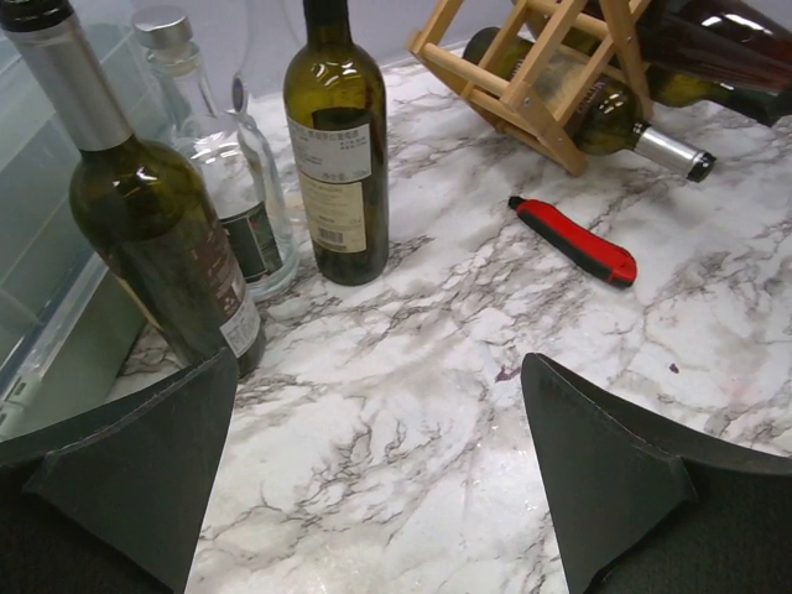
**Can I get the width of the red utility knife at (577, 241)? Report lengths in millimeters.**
About 33mm.

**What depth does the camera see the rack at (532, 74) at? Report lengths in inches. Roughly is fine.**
About 15in.

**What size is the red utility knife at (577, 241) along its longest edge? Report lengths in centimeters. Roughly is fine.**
About 16cm.

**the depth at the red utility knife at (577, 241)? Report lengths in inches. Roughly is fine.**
About 19in.

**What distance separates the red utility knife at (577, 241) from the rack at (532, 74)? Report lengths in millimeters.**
About 175mm.

